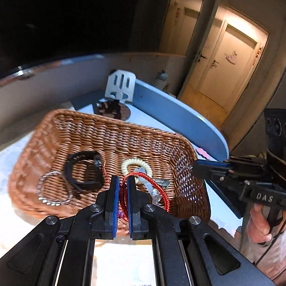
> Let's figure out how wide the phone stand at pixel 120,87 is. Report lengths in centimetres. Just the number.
7.1
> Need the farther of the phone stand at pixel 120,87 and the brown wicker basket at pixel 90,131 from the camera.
phone stand
